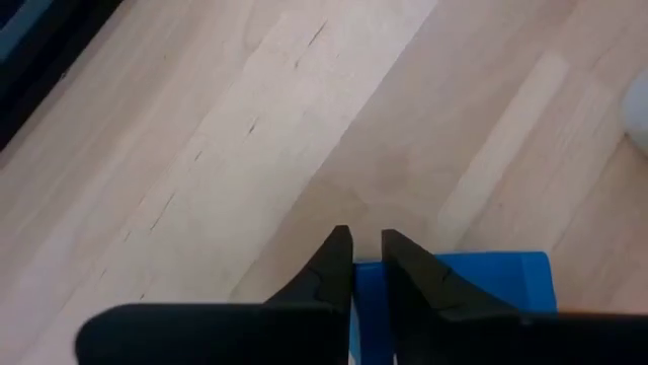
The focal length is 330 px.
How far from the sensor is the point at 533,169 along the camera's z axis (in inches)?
4.80

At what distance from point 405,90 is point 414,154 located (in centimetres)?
2.4

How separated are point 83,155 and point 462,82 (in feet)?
0.460

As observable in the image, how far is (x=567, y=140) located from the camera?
123mm

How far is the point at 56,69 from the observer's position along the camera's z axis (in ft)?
0.375

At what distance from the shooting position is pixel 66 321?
112 mm

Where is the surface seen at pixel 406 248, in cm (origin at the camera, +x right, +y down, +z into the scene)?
(2.1, 1.6, 8.6)

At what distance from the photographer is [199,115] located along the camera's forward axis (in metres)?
0.118

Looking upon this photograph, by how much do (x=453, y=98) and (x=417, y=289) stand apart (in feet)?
0.269

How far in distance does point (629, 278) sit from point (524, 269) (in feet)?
0.195

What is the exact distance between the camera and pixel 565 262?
12.1 cm

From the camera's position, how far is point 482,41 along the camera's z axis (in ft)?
0.406

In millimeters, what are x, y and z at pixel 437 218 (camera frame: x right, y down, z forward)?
(41, 12, 120)

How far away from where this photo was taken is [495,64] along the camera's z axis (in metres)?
0.124

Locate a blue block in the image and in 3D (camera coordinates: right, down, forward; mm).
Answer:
[500, 274], at (51, 26, 96)
